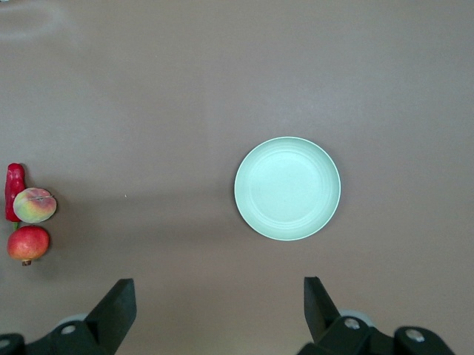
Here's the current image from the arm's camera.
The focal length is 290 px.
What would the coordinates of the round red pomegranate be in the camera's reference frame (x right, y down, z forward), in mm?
-475, 144, 641
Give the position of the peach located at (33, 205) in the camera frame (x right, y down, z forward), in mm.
-453, 59, 627
